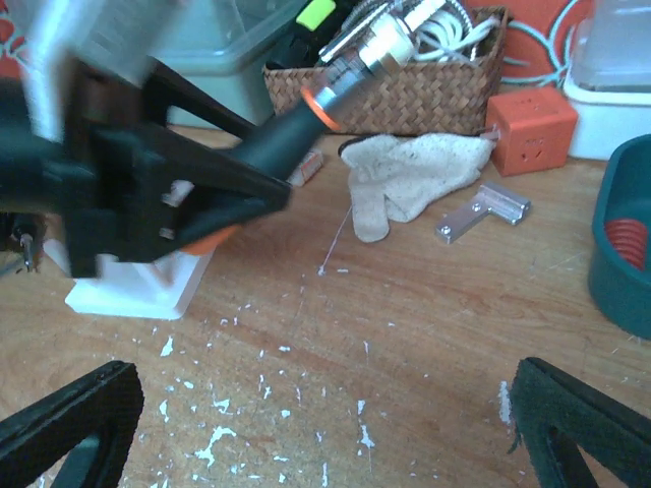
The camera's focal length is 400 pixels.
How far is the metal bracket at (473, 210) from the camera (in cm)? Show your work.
Actual size ≈ 7.1 cm
Opposite edges: (440, 220), (522, 197)
Apparent size = √((522 - 440)² + (220 - 197)²) = 85 px
Depth = focal length · actual size / apparent size = 400 · 7.1 / 85 = 33.4 cm
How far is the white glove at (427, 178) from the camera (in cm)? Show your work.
Actual size ≈ 12.5 cm
Opposite edges: (350, 193), (481, 169)
Apparent size = √((481 - 350)² + (193 - 169)²) = 133 px
Depth = focal length · actual size / apparent size = 400 · 12.5 / 133 = 37.6 cm
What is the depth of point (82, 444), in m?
0.083
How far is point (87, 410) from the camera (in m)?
0.076
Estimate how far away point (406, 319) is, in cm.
30.0
